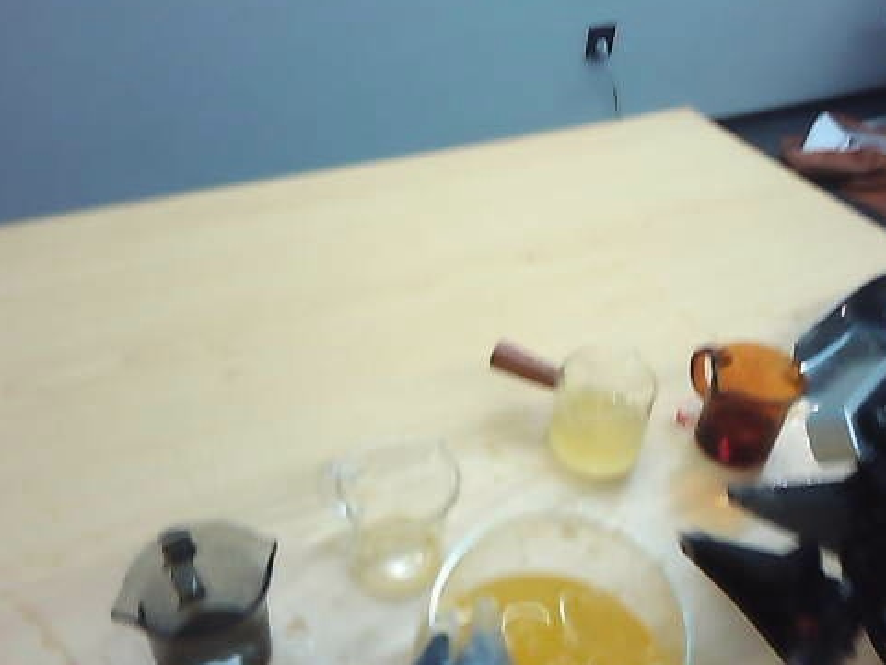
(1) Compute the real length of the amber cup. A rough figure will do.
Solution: 8 centimeters
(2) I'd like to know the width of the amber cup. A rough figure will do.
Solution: 5 centimeters
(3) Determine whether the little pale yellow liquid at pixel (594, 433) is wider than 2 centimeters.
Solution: yes
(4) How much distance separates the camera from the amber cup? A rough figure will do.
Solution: 52 centimeters
